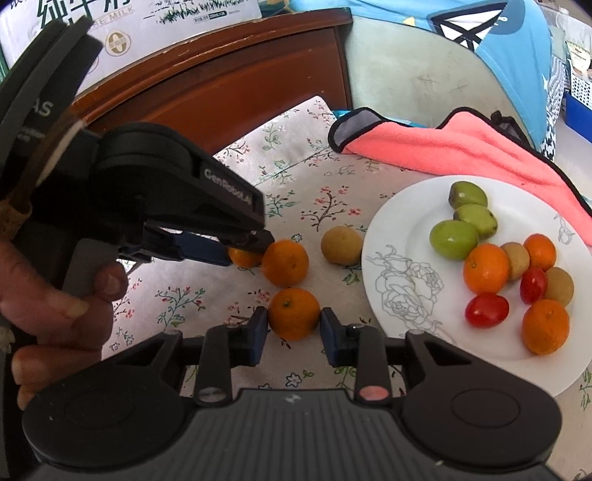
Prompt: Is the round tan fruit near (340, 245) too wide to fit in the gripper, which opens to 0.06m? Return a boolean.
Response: false

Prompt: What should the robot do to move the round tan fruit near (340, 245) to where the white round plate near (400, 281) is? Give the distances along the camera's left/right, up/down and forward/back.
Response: right: 0.036m, down: 0.023m and back: 0.022m

